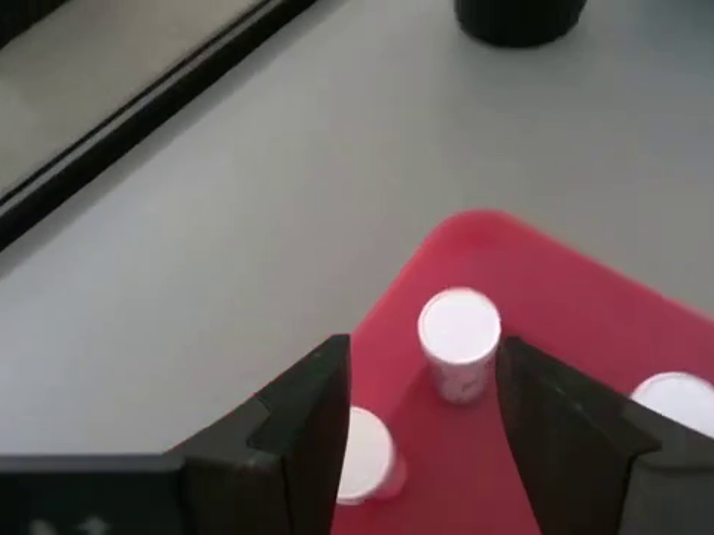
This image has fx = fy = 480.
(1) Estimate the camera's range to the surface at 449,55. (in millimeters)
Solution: 307 millimeters
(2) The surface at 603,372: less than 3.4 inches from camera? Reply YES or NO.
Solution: NO
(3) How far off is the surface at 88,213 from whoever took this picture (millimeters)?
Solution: 296 millimeters
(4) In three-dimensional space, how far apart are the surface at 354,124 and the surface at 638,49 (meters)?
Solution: 0.178 meters
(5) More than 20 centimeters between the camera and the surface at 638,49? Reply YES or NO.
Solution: YES
